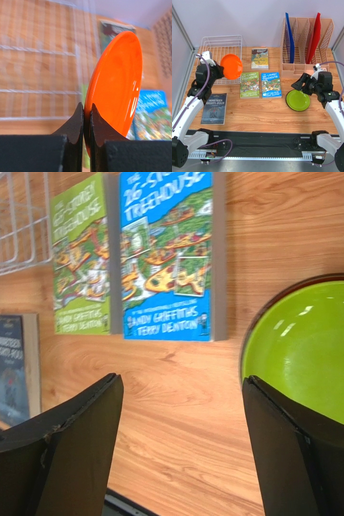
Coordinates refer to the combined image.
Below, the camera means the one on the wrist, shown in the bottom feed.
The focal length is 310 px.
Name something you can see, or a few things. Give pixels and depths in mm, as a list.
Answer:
- green book [81,258]: 410 mm

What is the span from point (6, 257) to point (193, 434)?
0.498 meters

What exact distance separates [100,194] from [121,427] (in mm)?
301

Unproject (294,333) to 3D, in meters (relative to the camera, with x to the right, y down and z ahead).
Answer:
(0.104, -0.009, 0.256)

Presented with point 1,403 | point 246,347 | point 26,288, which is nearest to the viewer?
point 246,347

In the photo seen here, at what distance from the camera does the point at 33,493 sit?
0.218 feet

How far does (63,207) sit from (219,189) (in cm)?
24.2

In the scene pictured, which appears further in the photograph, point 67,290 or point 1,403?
point 1,403

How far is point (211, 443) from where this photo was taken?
33.3cm

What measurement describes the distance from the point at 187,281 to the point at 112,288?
115 mm

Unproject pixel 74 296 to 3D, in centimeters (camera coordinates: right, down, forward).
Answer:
(-13.3, -6.5, 42.7)

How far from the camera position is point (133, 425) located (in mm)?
407

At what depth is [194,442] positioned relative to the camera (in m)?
0.347

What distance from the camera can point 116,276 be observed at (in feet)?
1.243

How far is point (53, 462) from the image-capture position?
76mm

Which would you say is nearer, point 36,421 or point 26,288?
point 36,421

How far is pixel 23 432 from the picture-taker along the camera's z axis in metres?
0.080

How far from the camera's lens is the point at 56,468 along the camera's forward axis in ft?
0.252
